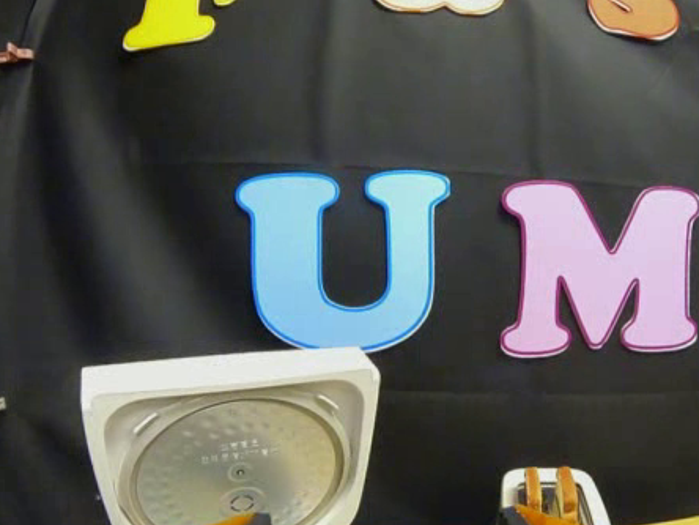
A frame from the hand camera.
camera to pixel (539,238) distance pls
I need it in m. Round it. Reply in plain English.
The range from the camera to pixel (539,238) is 0.74 metres.

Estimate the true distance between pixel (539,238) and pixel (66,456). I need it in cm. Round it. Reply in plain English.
Taking depth into account, pixel (539,238) and pixel (66,456) are 94 centimetres apart.

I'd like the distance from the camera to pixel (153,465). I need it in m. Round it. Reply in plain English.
The z-distance from the camera to pixel (153,465) is 0.35 metres.

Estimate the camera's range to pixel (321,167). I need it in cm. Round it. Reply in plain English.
The camera is separated from pixel (321,167) by 78 centimetres.

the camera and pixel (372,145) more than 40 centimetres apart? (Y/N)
Y

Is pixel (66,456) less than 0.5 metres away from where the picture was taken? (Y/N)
N

